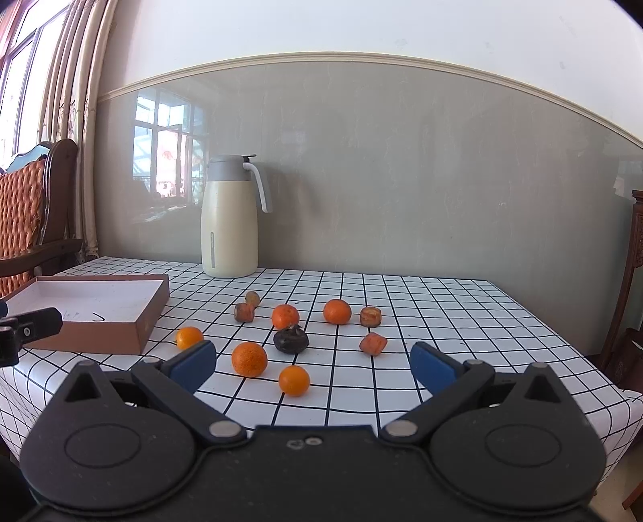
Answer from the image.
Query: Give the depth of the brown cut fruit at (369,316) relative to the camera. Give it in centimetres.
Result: Approximately 45.7 centimetres.
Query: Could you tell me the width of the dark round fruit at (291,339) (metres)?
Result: Approximately 0.042 metres.
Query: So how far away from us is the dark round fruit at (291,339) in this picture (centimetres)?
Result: Approximately 37.2 centimetres.
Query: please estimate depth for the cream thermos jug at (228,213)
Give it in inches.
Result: Approximately 24.9 inches.
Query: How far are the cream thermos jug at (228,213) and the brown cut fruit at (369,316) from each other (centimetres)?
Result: Approximately 38.1 centimetres.
